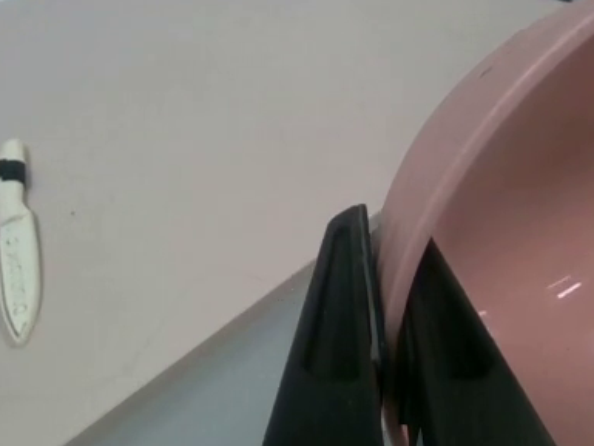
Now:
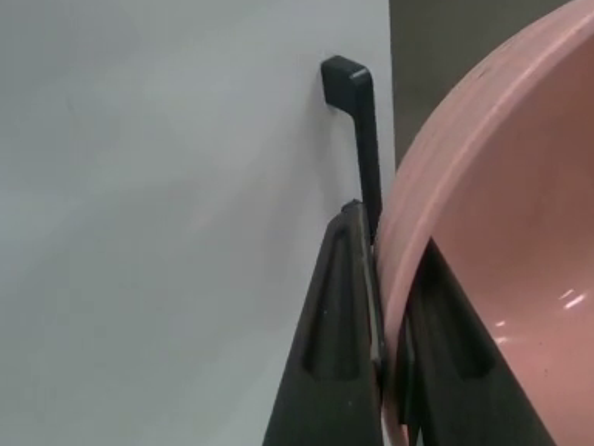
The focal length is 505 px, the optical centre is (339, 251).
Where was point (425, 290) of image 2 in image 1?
on the gripper
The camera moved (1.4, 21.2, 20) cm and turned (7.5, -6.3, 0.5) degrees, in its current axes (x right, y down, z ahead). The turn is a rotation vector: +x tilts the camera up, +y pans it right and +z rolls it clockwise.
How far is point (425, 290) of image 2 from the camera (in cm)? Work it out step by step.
Match in image 1: it moves with the camera, so can't triangulate
Estimated depth ≈ 9.4 cm
